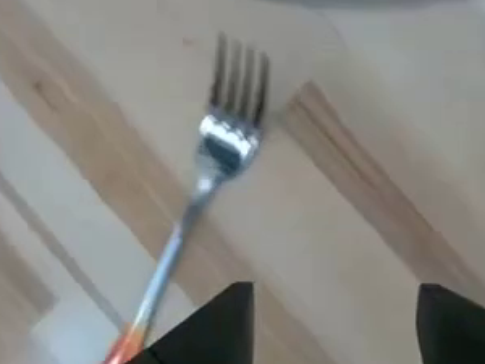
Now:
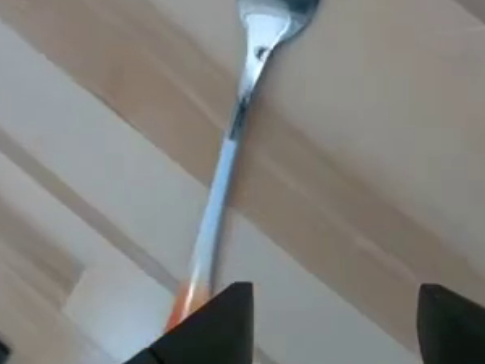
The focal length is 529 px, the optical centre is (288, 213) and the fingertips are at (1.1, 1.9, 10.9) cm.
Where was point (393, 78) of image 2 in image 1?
[284, 217]
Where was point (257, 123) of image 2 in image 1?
[198, 229]
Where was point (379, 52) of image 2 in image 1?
[278, 200]
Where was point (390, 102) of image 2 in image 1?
[280, 232]
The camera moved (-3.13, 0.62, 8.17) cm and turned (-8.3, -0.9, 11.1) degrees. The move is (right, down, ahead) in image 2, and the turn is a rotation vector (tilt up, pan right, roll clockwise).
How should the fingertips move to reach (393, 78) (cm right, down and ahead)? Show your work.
In image 1: (284, 217)
Lens distortion: small
Corrected for the turn = (284, 217) rotated by (8.3, 0.9, -11.1) degrees = (286, 140)
Shift in x = 286 − 393 = -107 px
Pixels from centre = 286 − 288 = -2 px
Depth = (focal length × move right − pixels from centre × move ahead) ÷ shift = (529 × (-3.13) − (-2) × 8.17) ÷ (-107) = (-1655.77 − (-16.34)) ÷ (-107) = -1639.43 ÷ (-107) = 15.3 cm
Right of the camera = (x − centre x) × depth ÷ focal length = (393 − 288) × 15.3 ÷ 529 = 3.0 cm
Down from the camera = (y − centre y) × depth ÷ focal length = (78 − 213) × 15.3 ÷ 529 = -3.9 cm
From the fingertips = (right, down, depth) − fingertips = (3.0, -3.9, 15.3) − (1.1, 1.9, 10.9) = (1.9, -5.8, 4.4) cm
Between the fingers? no
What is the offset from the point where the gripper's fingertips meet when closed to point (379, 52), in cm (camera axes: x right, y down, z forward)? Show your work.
In image 1: (278, 200)
Lens distortion: small
Corrected for the turn = (278, 200) rotated by (8.3, 0.9, -11.1) degrees = (276, 124)
Shift in x = 276 − 379 = -103 px
Pixels from centre = 276 − 288 = -12 px
Depth = (focal length × move right − pixels from centre × move ahead) ÷ shift = (529 × (-3.13) − (-12) × 8.17) ÷ (-103) = (-1655.77 − (-98.04)) ÷ (-103) = -1557.73 ÷ (-103) = 15.1 cm
Right of the camera = (x − centre x) × depth ÷ focal length = (379 − 288) × 15.1 ÷ 529 = 2.6 cm
Down from the camera = (y − centre y) × depth ÷ focal length = (52 − 213) × 15.1 ÷ 529 = -4.6 cm
From the fingertips = (right, down, depth) − fingertips = (2.6, -4.6, 15.1) − (1.1, 1.9, 10.9) = (1.5, -6.5, 4.2) cm
Between the fingers? no
